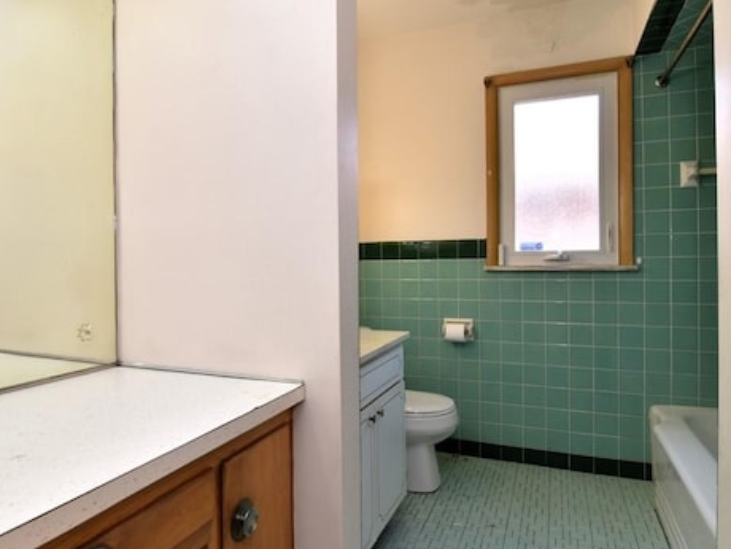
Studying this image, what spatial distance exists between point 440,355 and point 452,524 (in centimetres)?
92

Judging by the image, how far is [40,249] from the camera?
117 centimetres

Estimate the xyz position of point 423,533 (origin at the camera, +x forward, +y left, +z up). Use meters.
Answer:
(1.93, -0.23, -1.06)

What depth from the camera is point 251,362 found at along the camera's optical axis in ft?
3.49

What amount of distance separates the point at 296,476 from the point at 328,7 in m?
1.03

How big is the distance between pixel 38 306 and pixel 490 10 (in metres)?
2.53

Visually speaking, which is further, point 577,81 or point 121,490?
point 577,81

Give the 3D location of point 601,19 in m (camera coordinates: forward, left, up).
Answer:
(2.40, -1.20, 1.31)

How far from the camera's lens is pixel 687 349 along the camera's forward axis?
233 cm

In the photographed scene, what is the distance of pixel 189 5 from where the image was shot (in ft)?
3.63

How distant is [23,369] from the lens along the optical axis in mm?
1077

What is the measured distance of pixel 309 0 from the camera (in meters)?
0.99

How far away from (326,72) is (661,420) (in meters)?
2.07

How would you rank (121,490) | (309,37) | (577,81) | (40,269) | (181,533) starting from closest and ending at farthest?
(121,490) < (181,533) < (309,37) < (40,269) < (577,81)

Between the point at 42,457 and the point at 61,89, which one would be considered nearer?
the point at 42,457

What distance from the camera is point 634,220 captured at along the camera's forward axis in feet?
7.78

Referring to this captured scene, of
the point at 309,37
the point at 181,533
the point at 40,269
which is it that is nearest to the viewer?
the point at 181,533

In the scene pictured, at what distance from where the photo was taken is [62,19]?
119cm

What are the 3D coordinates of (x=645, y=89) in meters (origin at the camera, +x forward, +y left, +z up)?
(2.34, -1.38, 0.92)

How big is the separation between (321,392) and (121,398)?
420 mm

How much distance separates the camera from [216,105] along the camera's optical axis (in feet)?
3.56

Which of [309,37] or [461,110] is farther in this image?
[461,110]

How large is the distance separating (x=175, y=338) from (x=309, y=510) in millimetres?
524
